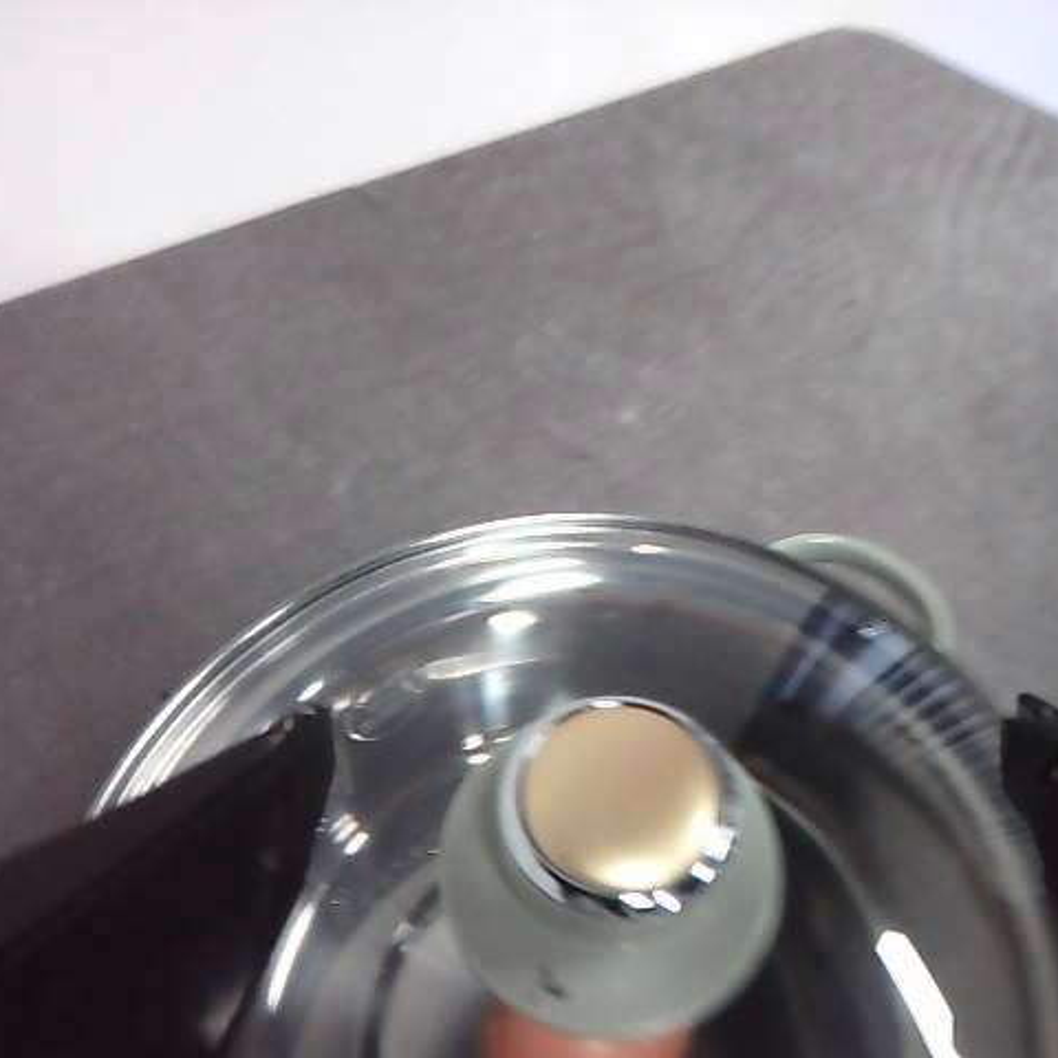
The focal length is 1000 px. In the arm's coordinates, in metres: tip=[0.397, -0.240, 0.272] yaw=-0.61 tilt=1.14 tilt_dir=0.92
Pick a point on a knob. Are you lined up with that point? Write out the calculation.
Knob: pixel (624, 847)
Going straight down, the gripper lands at: (642, 974)
Error right in the picture: about -0.004 m
Error up in the picture: about 0.017 m
Picture right, in the arm's axes = (cos(yaw), sin(yaw)) = (cos(-0.61), sin(-0.61)) = (0.820, -0.573)
Picture up, in the arm's axes = (-sin(yaw), cos(yaw)) = (0.573, 0.820)
Move = error right * picture right + error up * picture up = -0.004 * (0.820, -0.573) + 0.017 * (0.573, 0.820) = (0.006, 0.016) m
New position = tip + move = (0.397, -0.240) + (0.006, 0.016) = (0.403, -0.224) m
Length of the move = sqrt(0.006^2 + 0.016^2) = 0.017 m
Lined up (within 0.02 m)? 0.017 < 0.02, so yes
